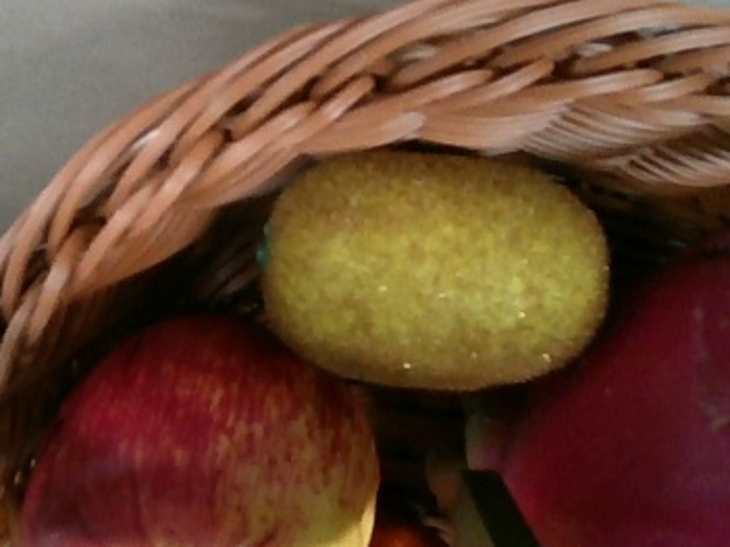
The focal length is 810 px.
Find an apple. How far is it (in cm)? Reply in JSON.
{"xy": [206, 477], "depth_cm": 14.3}
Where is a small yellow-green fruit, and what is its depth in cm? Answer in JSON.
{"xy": [419, 269], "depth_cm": 13.8}
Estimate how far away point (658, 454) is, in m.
0.133
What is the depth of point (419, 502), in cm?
20.5
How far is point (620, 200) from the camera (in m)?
0.188
